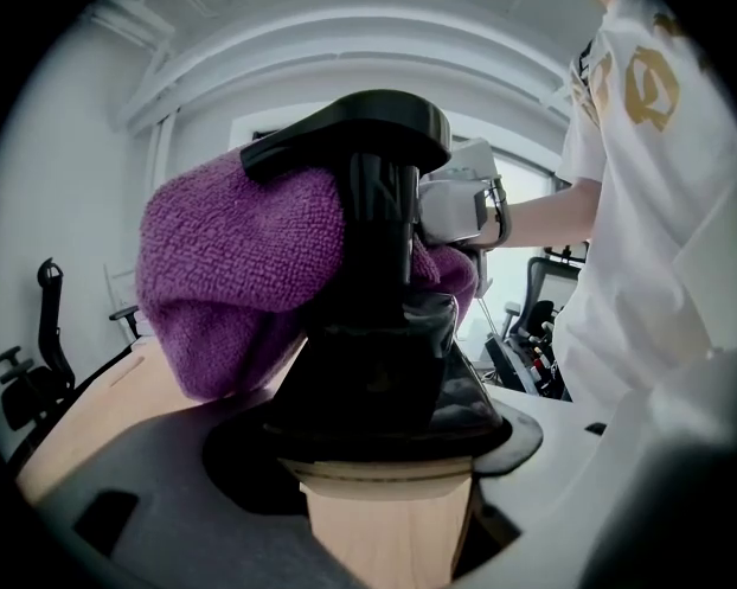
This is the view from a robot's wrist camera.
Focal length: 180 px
Estimate how far from the lens the surface at column 480, row 142 is. [cm] Answer in a sentence.
Answer:
The distance between the lens and the surface at column 480, row 142 is 10.5 cm.
Verify: the surface at column 510, row 288 has smaller depth from the camera than the surface at column 532, row 261. Answer yes or no.
Answer:
no
Along the viewing direction, how far away is the surface at column 506, row 256? [cm] Answer in a sentence.
Answer:
The photo places the surface at column 506, row 256 at a depth of 122.3 cm.
What depth does the camera see the surface at column 502, row 269 at? [cm] Answer in a sentence.
Answer:
The range from the camera to the surface at column 502, row 269 is 125.7 cm.
